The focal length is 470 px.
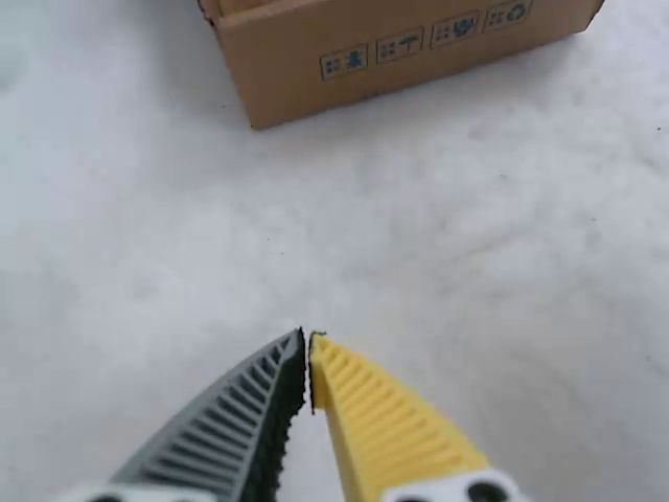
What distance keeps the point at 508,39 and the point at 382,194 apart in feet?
0.296

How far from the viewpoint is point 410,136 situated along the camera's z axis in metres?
0.205

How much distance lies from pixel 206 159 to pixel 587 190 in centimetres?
16.3

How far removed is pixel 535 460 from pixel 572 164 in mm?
112

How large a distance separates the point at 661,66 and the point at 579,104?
0.040 metres

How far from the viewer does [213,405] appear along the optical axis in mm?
97

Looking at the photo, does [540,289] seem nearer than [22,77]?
Yes

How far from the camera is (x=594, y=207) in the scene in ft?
0.592

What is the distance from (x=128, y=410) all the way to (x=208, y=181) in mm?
100

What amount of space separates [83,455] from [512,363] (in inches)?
6.08

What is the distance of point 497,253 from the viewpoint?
17.9cm

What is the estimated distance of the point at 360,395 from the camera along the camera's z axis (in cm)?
10.6

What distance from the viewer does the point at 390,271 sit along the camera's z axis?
18.2cm

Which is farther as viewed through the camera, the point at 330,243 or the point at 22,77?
the point at 22,77

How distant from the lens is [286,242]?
0.193m

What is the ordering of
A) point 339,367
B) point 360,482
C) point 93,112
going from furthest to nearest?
point 93,112 > point 339,367 > point 360,482

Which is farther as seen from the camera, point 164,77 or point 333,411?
point 164,77

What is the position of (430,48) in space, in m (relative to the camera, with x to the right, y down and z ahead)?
(0.040, -0.087, 0.201)

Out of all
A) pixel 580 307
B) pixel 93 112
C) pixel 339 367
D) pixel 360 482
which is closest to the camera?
pixel 360 482

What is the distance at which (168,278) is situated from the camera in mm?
193

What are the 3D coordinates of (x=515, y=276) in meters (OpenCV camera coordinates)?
(0.066, 0.009, 0.174)

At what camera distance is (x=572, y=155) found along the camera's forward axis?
0.190m

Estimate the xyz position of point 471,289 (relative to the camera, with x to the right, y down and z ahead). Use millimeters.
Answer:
(50, 14, 175)
